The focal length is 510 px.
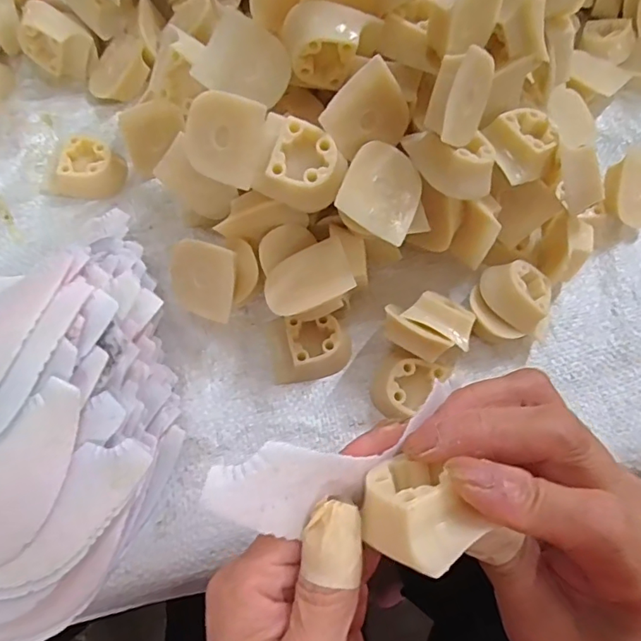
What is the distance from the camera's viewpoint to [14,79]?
35.8 cm

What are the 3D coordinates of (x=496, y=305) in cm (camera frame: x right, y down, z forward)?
(9.7, -0.9, 27.9)

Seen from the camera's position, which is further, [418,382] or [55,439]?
[418,382]

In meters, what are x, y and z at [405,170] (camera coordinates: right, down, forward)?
(0.042, -0.075, 0.253)

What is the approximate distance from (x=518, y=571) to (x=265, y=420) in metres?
0.146

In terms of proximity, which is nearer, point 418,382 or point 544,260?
point 418,382

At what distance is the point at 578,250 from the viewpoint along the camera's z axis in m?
0.282

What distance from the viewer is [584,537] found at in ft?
0.438

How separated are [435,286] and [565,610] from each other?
0.612ft

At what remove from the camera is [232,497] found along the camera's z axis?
0.154m

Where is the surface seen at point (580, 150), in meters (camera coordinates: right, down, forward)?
(0.133, -0.087, 0.258)

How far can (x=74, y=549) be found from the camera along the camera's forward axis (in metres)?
0.199

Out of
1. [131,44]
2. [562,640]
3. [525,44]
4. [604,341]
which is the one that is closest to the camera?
[562,640]

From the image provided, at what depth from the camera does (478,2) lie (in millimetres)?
233

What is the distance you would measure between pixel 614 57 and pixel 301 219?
0.909 feet

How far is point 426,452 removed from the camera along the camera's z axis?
164 millimetres

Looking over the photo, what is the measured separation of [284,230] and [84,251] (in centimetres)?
10.7

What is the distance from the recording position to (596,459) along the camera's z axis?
15.6 cm

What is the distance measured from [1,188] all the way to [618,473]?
1.132ft

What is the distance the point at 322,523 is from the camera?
0.157m

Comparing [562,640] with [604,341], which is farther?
[604,341]

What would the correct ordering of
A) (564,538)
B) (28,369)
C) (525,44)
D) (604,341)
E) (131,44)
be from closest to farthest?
(564,538) < (28,369) < (525,44) < (604,341) < (131,44)

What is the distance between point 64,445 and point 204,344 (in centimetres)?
10.8
